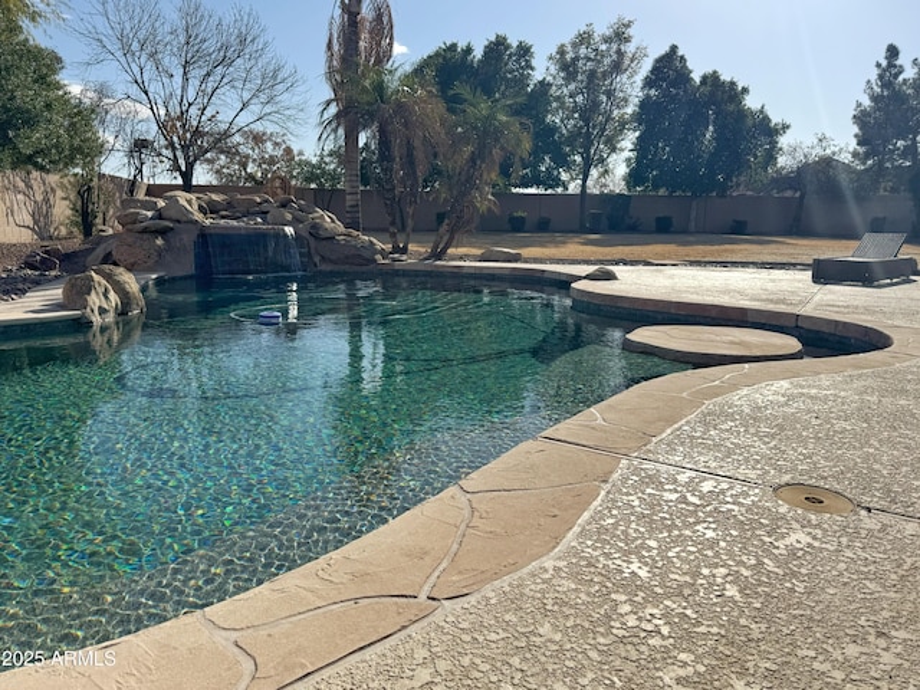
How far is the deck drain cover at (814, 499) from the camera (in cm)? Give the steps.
Endpoints: (773, 490), (856, 508)
Actual size ≈ 34.0 cm
Size in the image = √((856 − 773)² + (508 − 490)²) = 85 px
Focal length ≈ 610 px
Depth = focal length × actual size ÷ size in the image = 610 × 34.0 ÷ 85 = 244.0 cm
